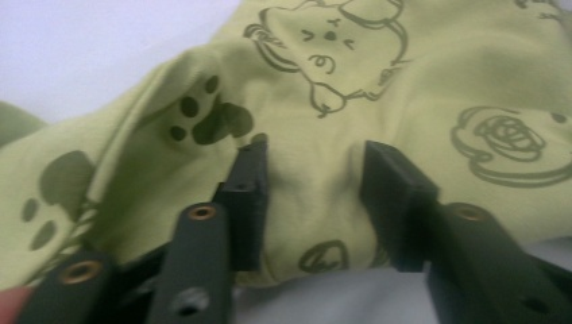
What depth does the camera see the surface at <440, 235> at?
65 mm
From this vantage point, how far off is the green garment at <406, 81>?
138 mm
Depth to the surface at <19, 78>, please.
148 mm
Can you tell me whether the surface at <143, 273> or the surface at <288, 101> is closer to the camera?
The surface at <143, 273>
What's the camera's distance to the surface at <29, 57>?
155 mm
